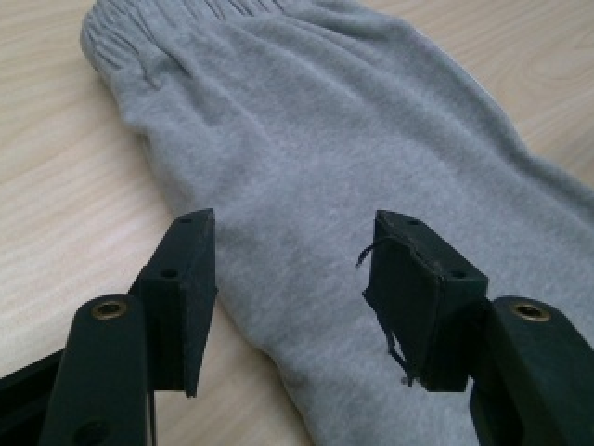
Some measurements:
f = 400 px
larger camera distance the surface at (199, 391) or the surface at (136, 233):
surface at (136, 233)
larger camera distance the surface at (15, 207) or the surface at (440, 93):
surface at (440, 93)
larger camera distance the surface at (327, 197) or the surface at (496, 376):
surface at (327, 197)
distance the surface at (199, 391) to the surface at (15, 207) (cm):
11.0
depth of the surface at (117, 43) (cm):
18.9
range the surface at (117, 43) to the surface at (327, 197) (cm):
12.7
